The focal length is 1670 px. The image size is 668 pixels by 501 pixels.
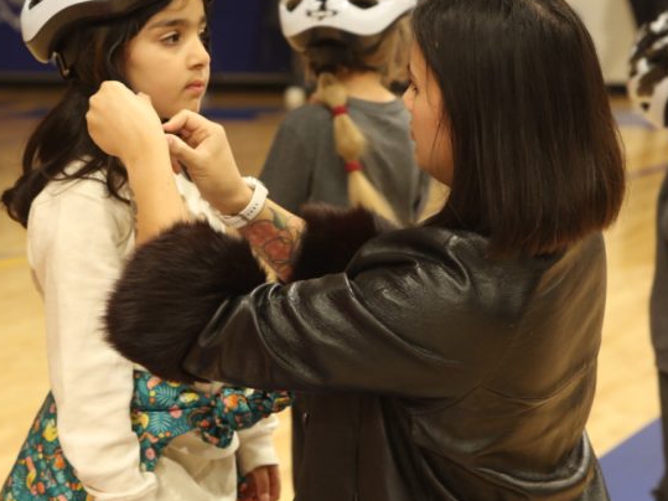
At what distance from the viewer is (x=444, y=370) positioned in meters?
1.76

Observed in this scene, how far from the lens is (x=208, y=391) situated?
7.82 feet

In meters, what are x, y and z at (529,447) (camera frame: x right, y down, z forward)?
(0.21, 0.22, 1.86)

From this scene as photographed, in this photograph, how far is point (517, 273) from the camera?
5.84 feet

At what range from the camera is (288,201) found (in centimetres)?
357

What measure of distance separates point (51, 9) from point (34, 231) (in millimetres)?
326

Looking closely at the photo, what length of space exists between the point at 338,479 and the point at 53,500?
74 cm

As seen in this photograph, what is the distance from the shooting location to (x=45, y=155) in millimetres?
2499

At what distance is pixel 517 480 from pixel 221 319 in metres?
0.37

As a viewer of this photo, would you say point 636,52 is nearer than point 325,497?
No

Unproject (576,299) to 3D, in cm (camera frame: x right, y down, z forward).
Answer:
(26, 5, 184)

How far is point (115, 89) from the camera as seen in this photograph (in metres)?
2.07

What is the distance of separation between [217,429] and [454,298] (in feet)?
2.52

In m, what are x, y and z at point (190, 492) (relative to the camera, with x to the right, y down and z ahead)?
(-0.22, 0.37, 2.51)

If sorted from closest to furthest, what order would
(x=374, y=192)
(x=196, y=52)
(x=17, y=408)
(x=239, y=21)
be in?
(x=196, y=52) → (x=374, y=192) → (x=17, y=408) → (x=239, y=21)

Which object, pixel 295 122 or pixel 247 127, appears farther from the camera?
pixel 247 127

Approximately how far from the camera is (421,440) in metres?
1.82

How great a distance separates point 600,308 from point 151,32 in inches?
34.0

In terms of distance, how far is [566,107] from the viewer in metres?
1.81

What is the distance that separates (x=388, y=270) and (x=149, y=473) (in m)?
0.75

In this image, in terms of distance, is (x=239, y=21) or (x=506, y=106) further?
(x=239, y=21)

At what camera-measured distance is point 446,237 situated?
1.79m

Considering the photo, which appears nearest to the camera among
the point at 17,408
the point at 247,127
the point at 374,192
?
the point at 374,192
